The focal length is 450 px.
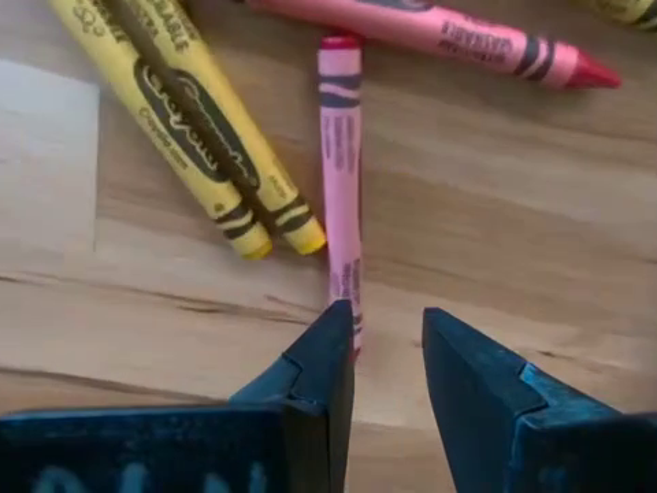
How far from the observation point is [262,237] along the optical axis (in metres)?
0.114

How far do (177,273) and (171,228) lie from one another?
0.014 m

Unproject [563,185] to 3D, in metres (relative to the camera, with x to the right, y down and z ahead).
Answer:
(0.060, -0.016, 0.110)

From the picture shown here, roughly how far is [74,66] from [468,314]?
0.383 ft

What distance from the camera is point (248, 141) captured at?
0.332ft

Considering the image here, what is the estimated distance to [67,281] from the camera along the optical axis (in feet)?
0.406

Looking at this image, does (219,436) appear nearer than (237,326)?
Yes

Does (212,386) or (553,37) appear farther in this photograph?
(212,386)

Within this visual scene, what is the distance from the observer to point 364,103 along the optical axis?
3.95 inches

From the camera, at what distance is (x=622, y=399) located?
15.0 cm

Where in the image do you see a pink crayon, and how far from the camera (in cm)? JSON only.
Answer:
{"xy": [341, 178], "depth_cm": 10.6}

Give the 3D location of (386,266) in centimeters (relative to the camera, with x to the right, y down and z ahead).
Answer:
(1.6, 0.5, 12.2)

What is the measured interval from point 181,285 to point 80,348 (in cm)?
4.0

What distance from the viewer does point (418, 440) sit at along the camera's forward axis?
0.159 meters

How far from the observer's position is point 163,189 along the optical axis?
0.363 ft

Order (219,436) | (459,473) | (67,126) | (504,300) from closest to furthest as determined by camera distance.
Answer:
(219,436)
(459,473)
(67,126)
(504,300)

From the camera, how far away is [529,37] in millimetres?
89

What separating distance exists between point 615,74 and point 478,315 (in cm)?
7.2
